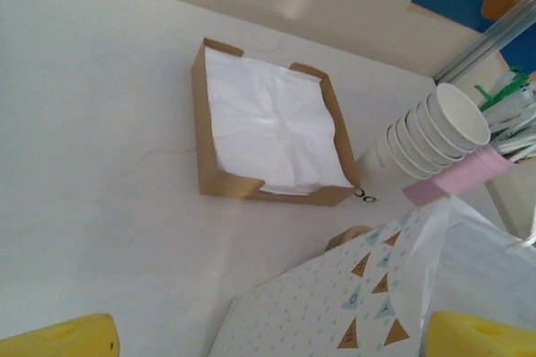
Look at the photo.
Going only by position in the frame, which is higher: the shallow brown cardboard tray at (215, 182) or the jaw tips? the shallow brown cardboard tray at (215, 182)
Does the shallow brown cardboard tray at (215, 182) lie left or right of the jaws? left
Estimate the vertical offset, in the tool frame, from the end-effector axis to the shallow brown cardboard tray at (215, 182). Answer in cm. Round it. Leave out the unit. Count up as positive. -9
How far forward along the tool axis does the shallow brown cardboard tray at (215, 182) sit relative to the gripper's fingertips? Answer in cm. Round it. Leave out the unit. 30
